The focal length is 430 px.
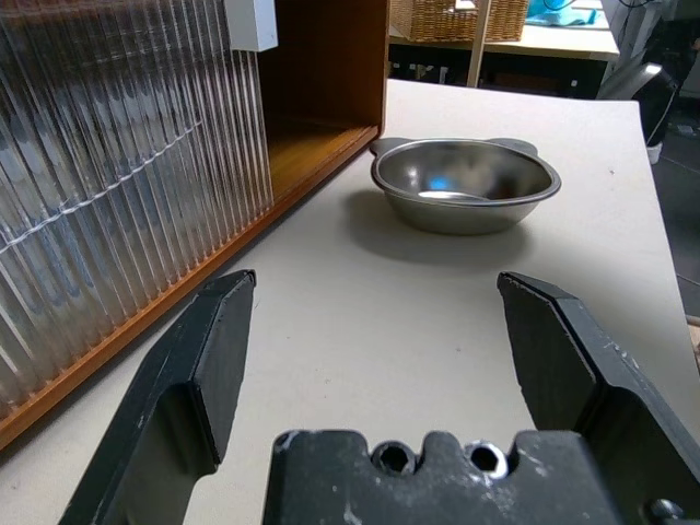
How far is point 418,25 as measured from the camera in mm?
1019

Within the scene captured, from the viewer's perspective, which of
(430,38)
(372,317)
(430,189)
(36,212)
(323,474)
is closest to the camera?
(323,474)

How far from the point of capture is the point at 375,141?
453 millimetres

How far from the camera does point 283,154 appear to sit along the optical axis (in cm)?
42.4

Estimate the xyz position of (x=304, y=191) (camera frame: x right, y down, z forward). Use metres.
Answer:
(-0.041, -0.063, 0.379)

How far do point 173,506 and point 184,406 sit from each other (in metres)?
0.016

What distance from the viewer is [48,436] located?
8.23 inches

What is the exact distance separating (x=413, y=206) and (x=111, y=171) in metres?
0.205

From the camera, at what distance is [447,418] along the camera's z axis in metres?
0.212

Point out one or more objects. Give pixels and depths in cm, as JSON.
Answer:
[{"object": "shallow steel dish", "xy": [466, 181], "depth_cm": 38.4}]

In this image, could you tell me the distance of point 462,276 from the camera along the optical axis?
30.4cm

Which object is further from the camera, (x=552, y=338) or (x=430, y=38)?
(x=430, y=38)

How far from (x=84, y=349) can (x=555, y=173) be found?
13.30 inches

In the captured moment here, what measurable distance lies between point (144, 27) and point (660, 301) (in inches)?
13.47

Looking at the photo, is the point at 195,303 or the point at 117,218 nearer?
the point at 195,303

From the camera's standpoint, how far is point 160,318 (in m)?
0.270

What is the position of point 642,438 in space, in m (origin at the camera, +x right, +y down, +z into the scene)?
(0.045, 0.027, 0.066)

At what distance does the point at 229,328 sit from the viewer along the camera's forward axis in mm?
86
